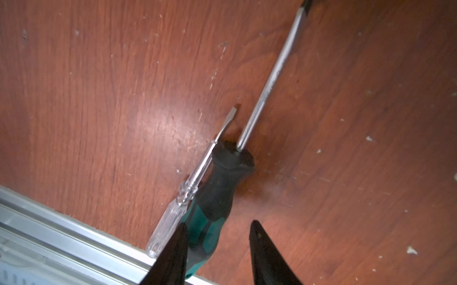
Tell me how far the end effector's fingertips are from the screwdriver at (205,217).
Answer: 0.013 m
